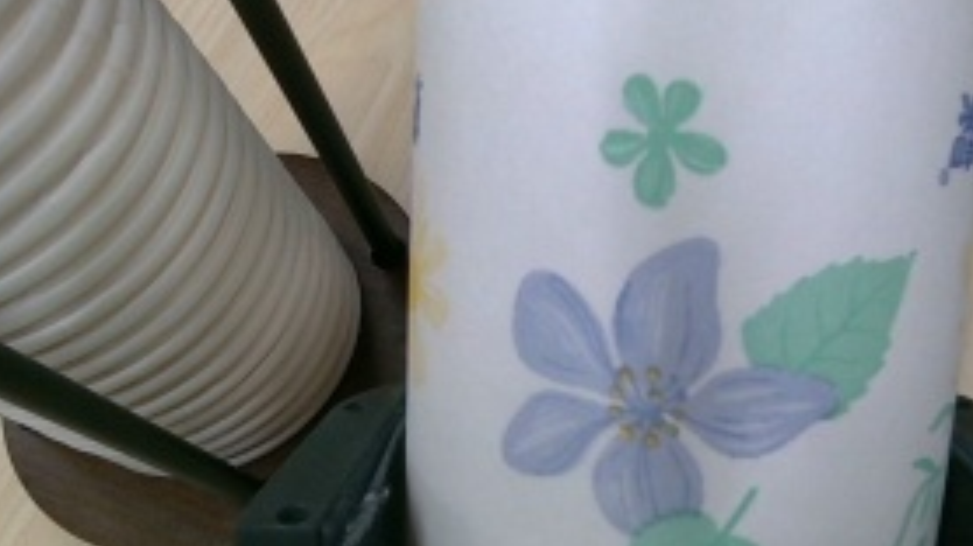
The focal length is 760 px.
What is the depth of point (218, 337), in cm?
13.4
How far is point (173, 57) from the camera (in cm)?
11.4
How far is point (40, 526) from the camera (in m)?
0.177
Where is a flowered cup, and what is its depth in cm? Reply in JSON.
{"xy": [705, 131], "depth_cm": 4.9}
